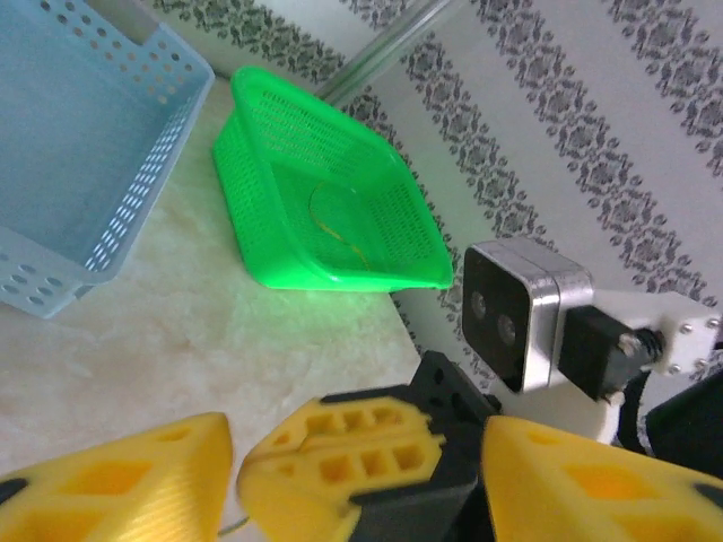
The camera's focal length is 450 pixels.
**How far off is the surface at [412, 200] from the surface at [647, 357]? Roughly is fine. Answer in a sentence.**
I get 616 mm.

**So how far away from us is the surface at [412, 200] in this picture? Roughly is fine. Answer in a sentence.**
The surface at [412, 200] sits about 720 mm away.

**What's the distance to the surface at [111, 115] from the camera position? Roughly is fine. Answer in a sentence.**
The camera is 417 mm from the surface at [111, 115].

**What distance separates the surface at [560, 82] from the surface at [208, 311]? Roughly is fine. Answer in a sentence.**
The distance is about 564 mm.

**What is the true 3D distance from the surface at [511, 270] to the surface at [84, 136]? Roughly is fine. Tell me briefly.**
approx 397 mm

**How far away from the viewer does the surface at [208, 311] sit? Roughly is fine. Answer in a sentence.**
The camera is 411 mm from the surface at [208, 311].

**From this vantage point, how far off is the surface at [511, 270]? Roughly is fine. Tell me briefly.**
Approximately 135 mm.

